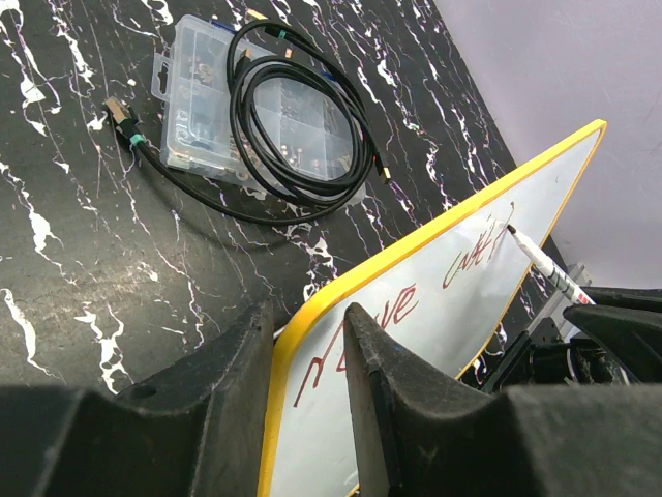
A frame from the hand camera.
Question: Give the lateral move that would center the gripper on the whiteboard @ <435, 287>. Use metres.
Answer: Roughly 0.064 metres right for the whiteboard @ <435, 287>.

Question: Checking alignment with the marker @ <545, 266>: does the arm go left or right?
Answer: Right, no doubt.

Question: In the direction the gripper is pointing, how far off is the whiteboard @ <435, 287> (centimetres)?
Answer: Looks like 4.9 centimetres.

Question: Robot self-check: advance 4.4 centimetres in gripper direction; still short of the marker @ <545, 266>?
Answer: yes

